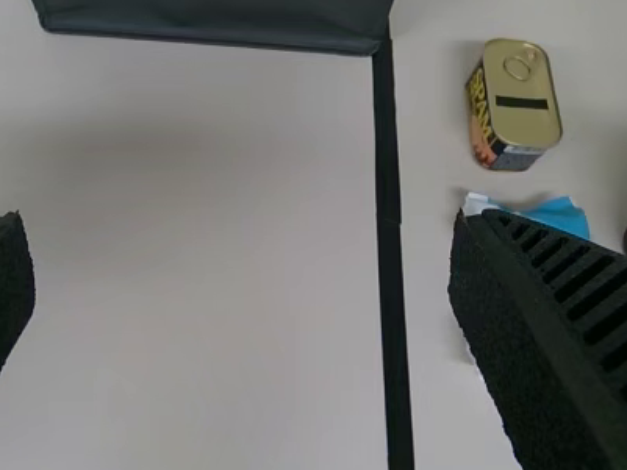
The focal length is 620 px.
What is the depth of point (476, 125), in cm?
49.4
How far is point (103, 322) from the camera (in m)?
0.425
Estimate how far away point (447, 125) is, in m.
0.512
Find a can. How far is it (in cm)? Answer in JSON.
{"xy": [515, 127], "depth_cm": 46.2}
